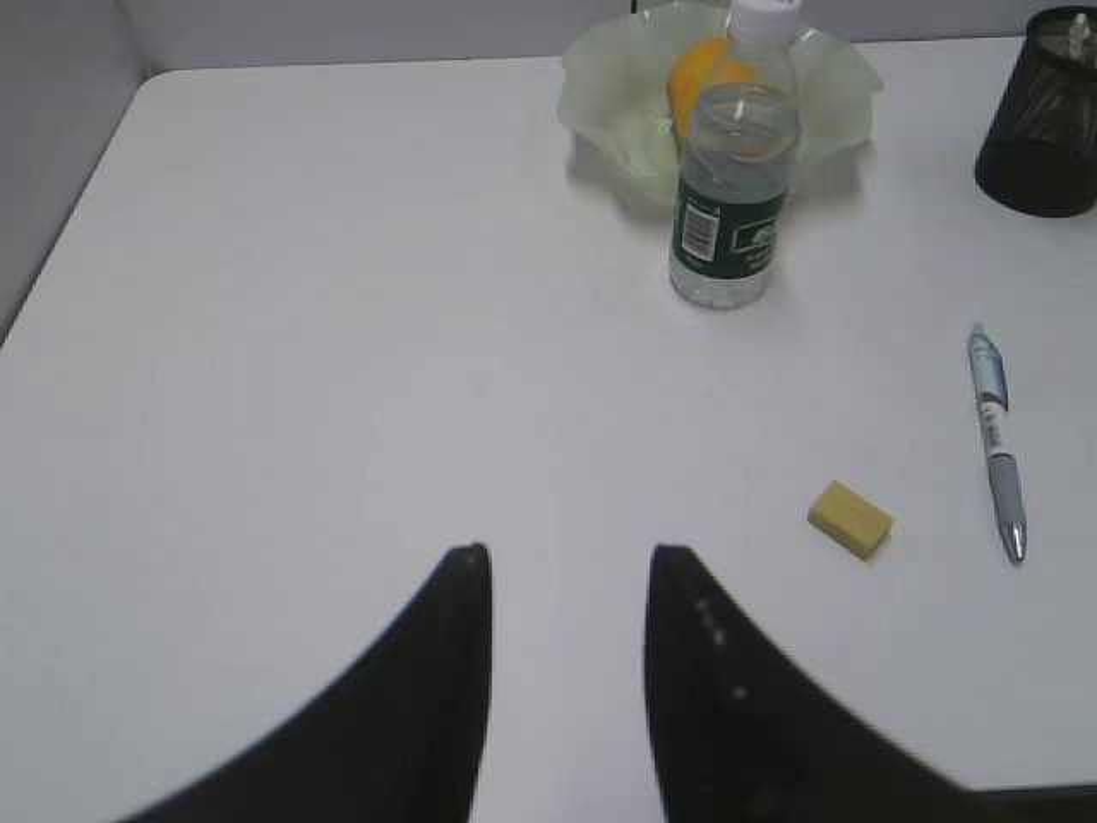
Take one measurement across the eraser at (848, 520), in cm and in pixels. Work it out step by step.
Actual size ≈ 2.3 cm
Opposite edges: (835, 540), (864, 499)
Size in the image = √((864 - 835)² + (540 - 499)²) = 50 px
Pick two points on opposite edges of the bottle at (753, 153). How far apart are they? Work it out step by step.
Actual size ≈ 5.5 cm
Opposite edges: (687, 139), (795, 162)
Size in the image = √((795 - 687)² + (162 - 139)²) = 110 px
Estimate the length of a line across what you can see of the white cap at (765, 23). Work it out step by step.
Actual size ≈ 3.0 cm
Opposite edges: (731, 23), (797, 23)
Size in the image = 797 - 731 = 66 px
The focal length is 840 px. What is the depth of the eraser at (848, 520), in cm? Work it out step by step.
Distance = focal length × actual size / size in the image = 840 × 2.3 / 50 = 38.6 cm
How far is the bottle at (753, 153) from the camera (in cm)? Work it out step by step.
Distance = focal length × actual size / size in the image = 840 × 5.5 / 110 = 42.0 cm
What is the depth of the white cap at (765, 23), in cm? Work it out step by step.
Distance = focal length × actual size / size in the image = 840 × 3.0 / 66 = 38.2 cm
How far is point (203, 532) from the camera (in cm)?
40.5
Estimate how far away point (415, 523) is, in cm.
40.4
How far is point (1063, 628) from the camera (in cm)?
36.1
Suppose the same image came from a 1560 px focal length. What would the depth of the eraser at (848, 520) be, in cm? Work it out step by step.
Distance = focal length × actual size / size in the image = 1560 × 2.3 / 50 = 71.8 cm
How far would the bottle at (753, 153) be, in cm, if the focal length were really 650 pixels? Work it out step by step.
Distance = focal length × actual size / size in the image = 650 × 5.5 / 110 = 32.5 cm
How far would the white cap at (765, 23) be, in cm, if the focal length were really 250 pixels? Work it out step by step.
Distance = focal length × actual size / size in the image = 250 × 3.0 / 66 = 11.4 cm
